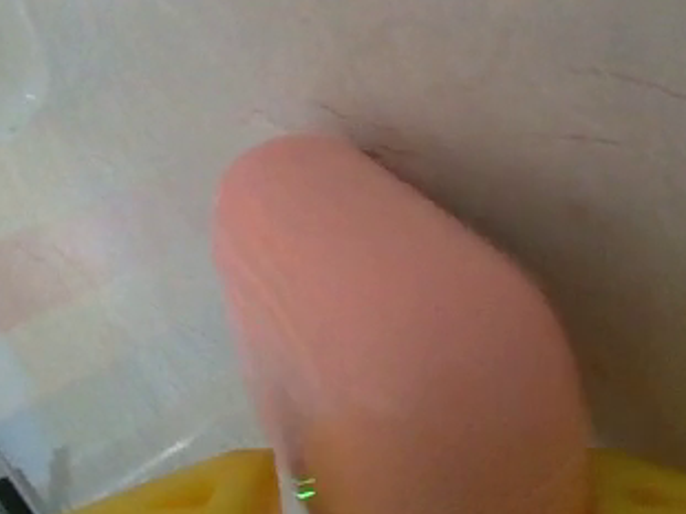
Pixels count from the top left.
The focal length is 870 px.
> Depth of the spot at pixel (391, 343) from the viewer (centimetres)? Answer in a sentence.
I'd say 7.5 centimetres.
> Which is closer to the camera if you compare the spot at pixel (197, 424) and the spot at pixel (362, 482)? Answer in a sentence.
The spot at pixel (362, 482) is the nearer one.
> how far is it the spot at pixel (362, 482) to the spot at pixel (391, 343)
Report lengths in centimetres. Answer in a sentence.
They're about 1.2 centimetres apart.
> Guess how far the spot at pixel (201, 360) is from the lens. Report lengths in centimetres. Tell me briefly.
Roughly 18.9 centimetres from the viewpoint.
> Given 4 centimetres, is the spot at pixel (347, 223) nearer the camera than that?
No.
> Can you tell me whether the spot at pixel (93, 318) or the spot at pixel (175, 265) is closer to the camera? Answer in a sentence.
The spot at pixel (175, 265) sits closer.
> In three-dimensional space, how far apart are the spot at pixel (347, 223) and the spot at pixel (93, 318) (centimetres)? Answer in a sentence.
It comes to 17.3 centimetres.
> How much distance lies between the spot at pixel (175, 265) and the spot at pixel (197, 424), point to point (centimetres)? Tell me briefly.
Close to 5.0 centimetres.
